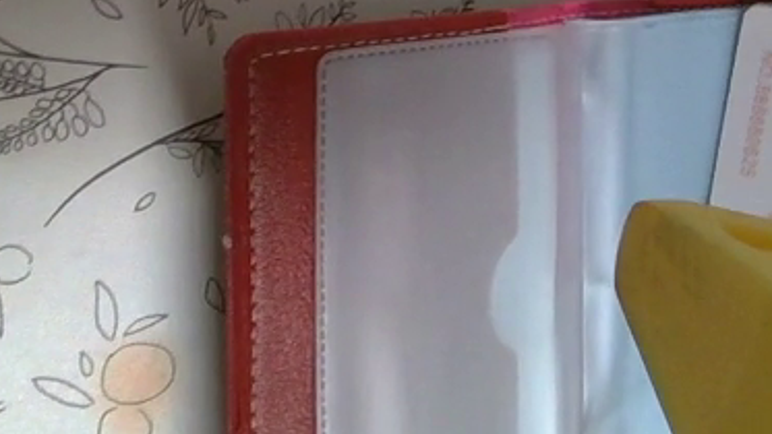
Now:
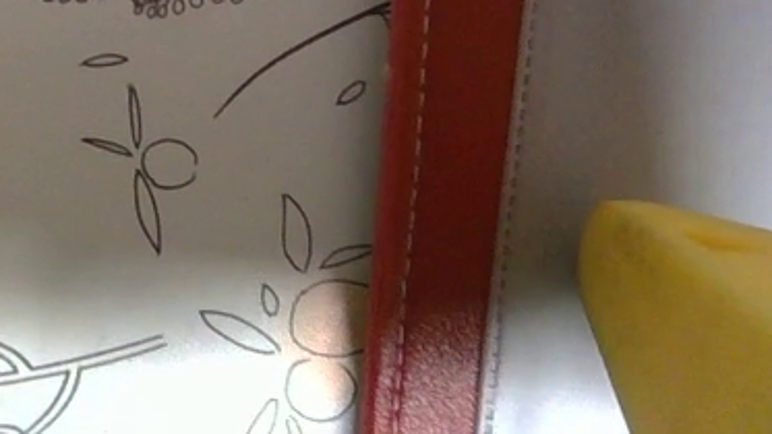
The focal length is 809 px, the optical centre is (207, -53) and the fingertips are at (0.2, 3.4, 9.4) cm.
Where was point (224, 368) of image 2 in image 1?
[51, 422]
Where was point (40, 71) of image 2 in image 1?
out of view
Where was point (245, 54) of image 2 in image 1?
[67, 178]
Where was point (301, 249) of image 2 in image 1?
[109, 321]
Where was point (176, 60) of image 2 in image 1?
[16, 185]
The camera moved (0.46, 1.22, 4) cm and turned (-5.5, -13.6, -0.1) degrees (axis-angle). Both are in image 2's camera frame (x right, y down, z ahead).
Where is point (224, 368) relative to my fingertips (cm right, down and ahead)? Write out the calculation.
Same point in image 1: (51, 422)
Lens distortion: small
Corrected for the turn = (51, 422) rotated by (5.5, 13.6, 0.1) degrees = (247, 316)
Shift in y = 316 - 368 = -52 px
Pixels from centre = 316 - (-53) = 369 px
Depth = (focal length · move down - pixels from centre · move ahead) / shift = (809 · 1.22 - 369 · 4) / (-52) = (986.98 - 1476) / (-52) = -489.02 / (-52) = 9.4 cm
Right of the camera = (x - centre x) · depth / focal length = (224 - 207) · 9.4 / 809 = 0.2 cm
Down from the camera = (y - centre y) · depth / focal length = (368 - (-53)) · 9.4 / 809 = 4.9 cm
Offset = (right, down, depth) - fingertips = (0.2, 4.9, 9.4) - (0.2, 3.4, 9.4) = (0.0, 1.5, 0.0) cm
Would closing now pinch that exact spot? maybe
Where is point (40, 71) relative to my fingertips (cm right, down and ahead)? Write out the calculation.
Same point in image 1: out of view, so can't triangulate
Estimated depth ≈ 9.5 cm
Right of the camera = (x - centre x) · depth / focal length = (40 - 207) · 9.5 / 809 = -2.0 cm
Down from the camera = (y - centre y) · depth / focal length = (71 - (-53)) · 9.5 / 809 = 1.5 cm
Offset = (right, down, depth) - fingertips = (-2.0, 1.5, 9.5) - (0.2, 3.4, 9.4) = (-2.2, -1.9, 0.1) cm
Would closing now pinch that exact spot? maybe
